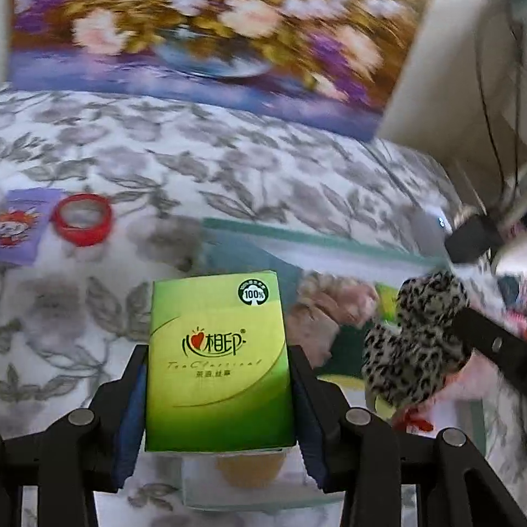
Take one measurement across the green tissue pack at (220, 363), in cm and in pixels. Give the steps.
Physical size ≈ 4.5 cm
Opposite edges: (148, 369), (287, 359)
Size in pixels = sqrt((287 - 148)^2 + (369 - 359)^2) = 139 px
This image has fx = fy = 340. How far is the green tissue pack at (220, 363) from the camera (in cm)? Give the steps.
Depth = focal length * physical size / size in pixels = 340 * 4.5 / 139 = 11.0 cm
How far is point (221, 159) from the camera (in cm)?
38.2
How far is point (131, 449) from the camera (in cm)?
8.1
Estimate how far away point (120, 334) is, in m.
0.253
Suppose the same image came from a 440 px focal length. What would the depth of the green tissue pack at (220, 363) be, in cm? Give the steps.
Depth = focal length * physical size / size in pixels = 440 * 4.5 / 139 = 14.2 cm
